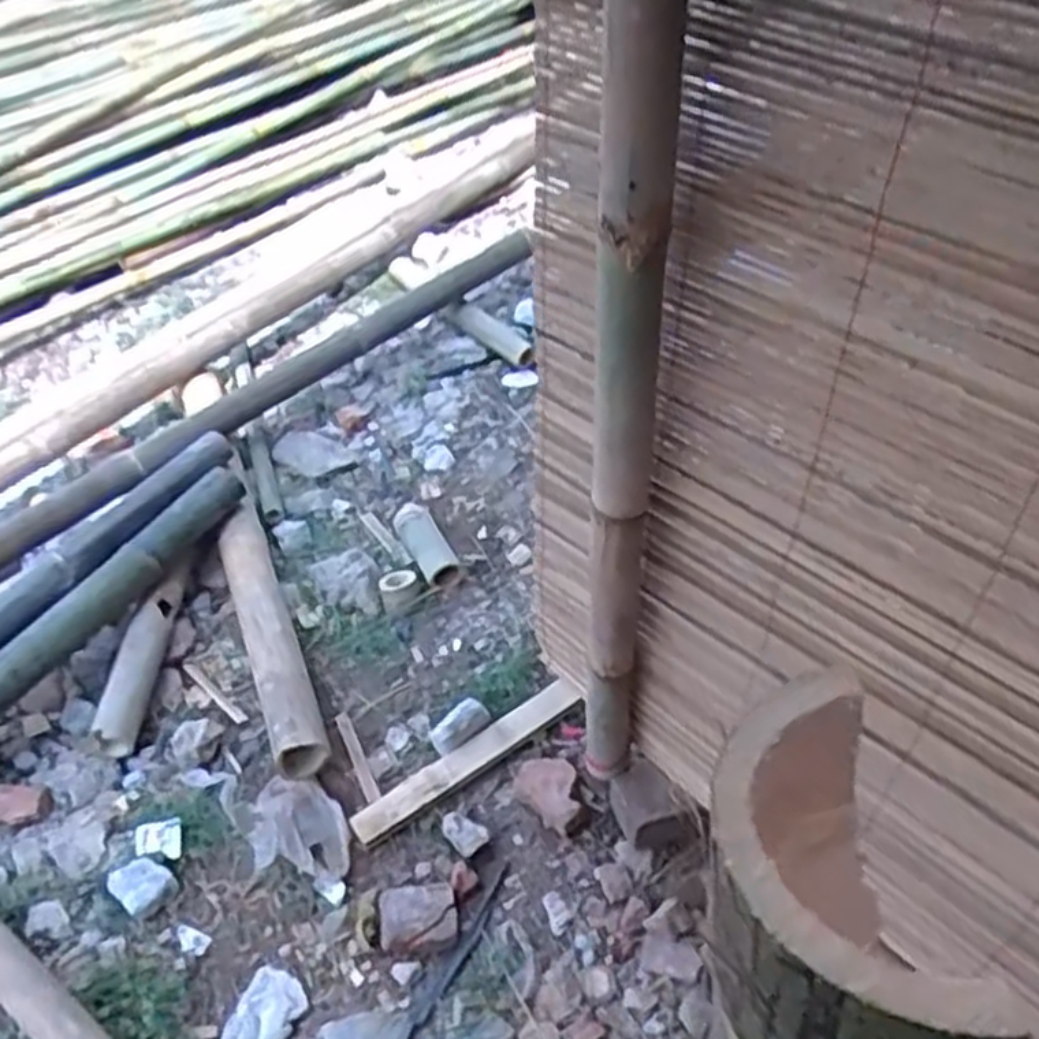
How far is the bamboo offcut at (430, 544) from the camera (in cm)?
191.0
